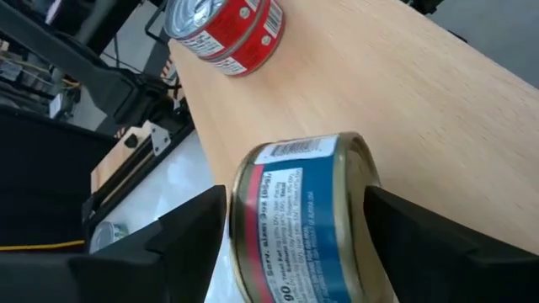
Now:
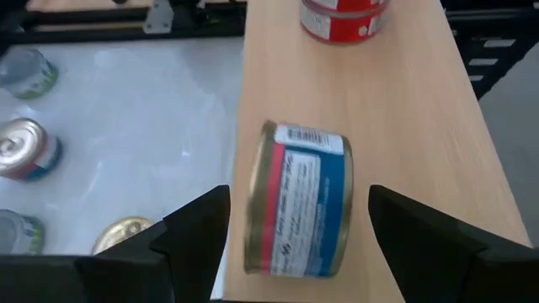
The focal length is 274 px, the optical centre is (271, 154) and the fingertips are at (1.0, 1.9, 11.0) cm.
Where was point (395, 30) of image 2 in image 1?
[297, 11]
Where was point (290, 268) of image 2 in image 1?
out of view
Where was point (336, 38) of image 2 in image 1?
[251, 63]
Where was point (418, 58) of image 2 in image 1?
[331, 17]
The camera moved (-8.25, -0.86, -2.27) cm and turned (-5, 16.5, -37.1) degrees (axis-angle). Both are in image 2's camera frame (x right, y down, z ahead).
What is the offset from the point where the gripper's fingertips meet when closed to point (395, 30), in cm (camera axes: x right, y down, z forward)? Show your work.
Same point in image 1: (297, 11)
Lens distortion: small
With the camera's turn undone = (297, 11) rotated by (5, -16.5, 37.1) degrees = (313, 7)
Disparity in x = 313 − 395 = -82 px
Pixels from centre = 313 − 271 = 42 px
Depth = (focal length × move right − pixels from centre × move ahead) / disparity = (274 × (-8.25) − 42 × (-2.27)) / (-82) = (-2260.5 − (-95.34)) / (-82) = -2165.16 / (-82) = 26.4 cm
Right of the camera = (x − centre x) × depth / focal length = (395 − 271) × 26.4 / 274 = 11.9 cm
Down from the camera = (y − centre y) × depth / focal length = (30 − 154) × 26.4 / 274 = -11.9 cm
Offset = (right, down, depth) − fingertips = (11.9, -11.9, 26.4) − (1.0, 1.9, 11.0) = (10.9, -13.8, 15.4) cm
Between the fingers? no
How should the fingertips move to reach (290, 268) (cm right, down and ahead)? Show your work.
Same point in image 1: out of view, so can't triangulate
Depth by eye ≈ 13.1 cm
Right of the camera = (x − centre x) × depth / focal length = (290 − 271) × 13.1 / 274 = 0.9 cm
Down from the camera = (y − centre y) × depth / focal length = (268 − 154) × 13.1 / 274 = 5.5 cm
Offset = (right, down, depth) − fingertips = (0.9, 5.5, 13.1) − (1.0, 1.9, 11.0) = (-0.1, 3.6, 2.1) cm
Between the fingers? no
